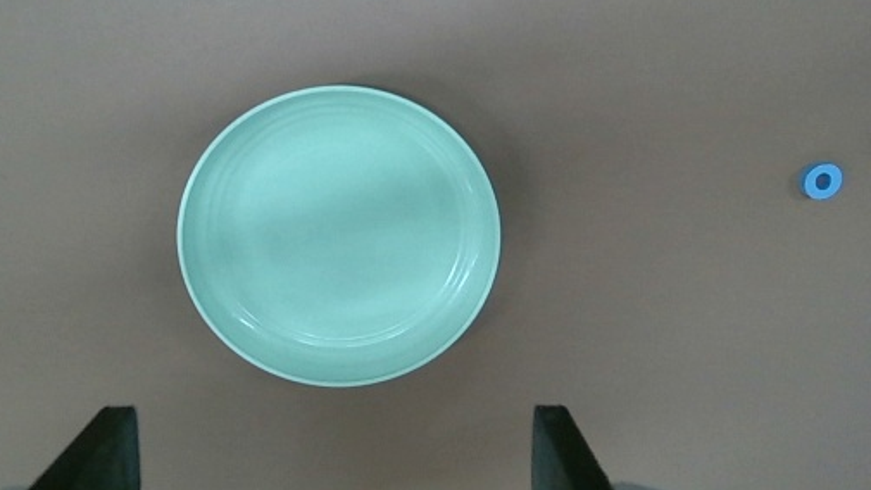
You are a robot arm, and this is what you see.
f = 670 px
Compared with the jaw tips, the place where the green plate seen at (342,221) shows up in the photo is higher.
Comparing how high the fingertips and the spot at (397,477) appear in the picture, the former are higher.
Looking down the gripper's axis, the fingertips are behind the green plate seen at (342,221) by 26.7 cm.
